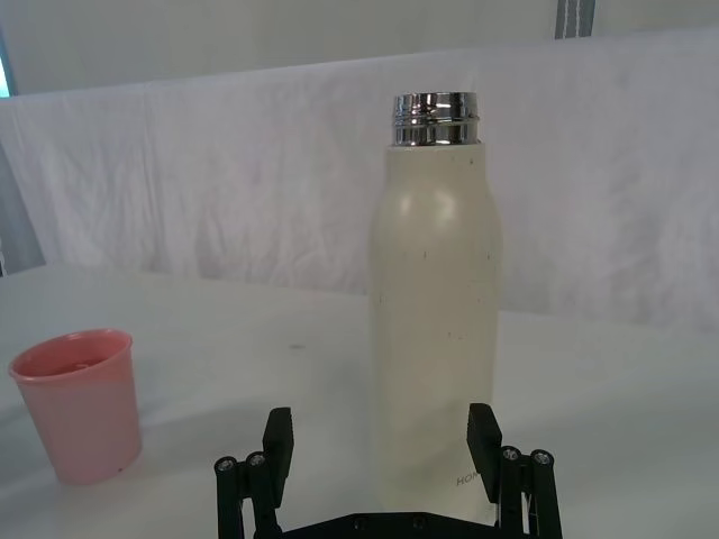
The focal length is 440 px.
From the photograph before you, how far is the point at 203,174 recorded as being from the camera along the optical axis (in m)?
0.716

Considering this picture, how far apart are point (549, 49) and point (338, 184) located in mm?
308

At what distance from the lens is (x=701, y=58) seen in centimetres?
44.5

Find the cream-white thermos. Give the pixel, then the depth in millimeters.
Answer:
(435, 314), 207 millimeters

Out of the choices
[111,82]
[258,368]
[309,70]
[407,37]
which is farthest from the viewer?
[111,82]

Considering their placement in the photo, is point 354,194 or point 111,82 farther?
point 111,82

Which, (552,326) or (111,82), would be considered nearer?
(552,326)

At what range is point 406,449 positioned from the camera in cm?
23.8

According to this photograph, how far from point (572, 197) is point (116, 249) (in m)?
0.791

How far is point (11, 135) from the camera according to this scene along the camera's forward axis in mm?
861

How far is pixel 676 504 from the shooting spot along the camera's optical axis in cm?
25.0

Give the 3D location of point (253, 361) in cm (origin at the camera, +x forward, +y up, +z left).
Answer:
(43.3, -8.3, 10.8)

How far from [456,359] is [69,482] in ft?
0.841

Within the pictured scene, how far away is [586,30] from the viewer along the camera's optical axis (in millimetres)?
650

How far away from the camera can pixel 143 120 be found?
73.3cm

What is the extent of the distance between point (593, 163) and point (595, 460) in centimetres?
35.1

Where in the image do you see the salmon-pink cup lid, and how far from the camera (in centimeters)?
(76, 402), 25.8 centimeters

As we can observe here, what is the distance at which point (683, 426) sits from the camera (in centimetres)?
31.7

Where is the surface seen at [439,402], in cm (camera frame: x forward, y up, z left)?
(22.3, -6.3, -3.8)
